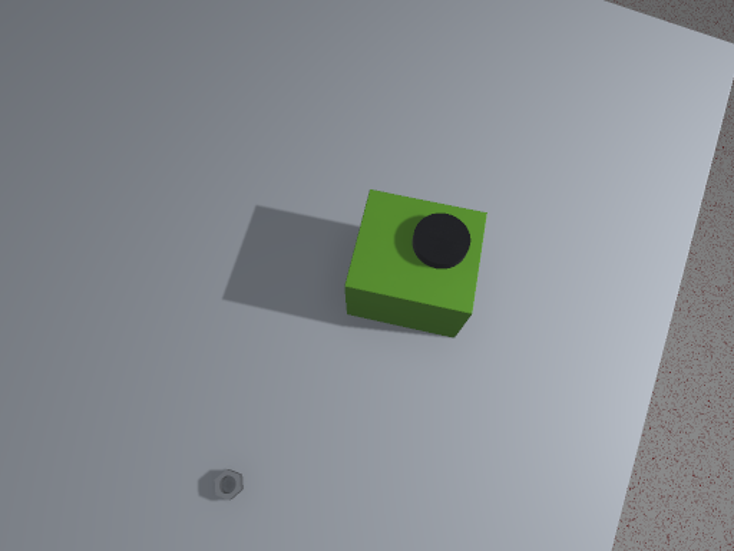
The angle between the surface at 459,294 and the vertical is 90°.
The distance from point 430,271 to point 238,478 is 9 inches.
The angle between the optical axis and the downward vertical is 22°.
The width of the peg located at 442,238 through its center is 2 inches.
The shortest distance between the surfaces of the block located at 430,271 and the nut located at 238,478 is 6 inches.
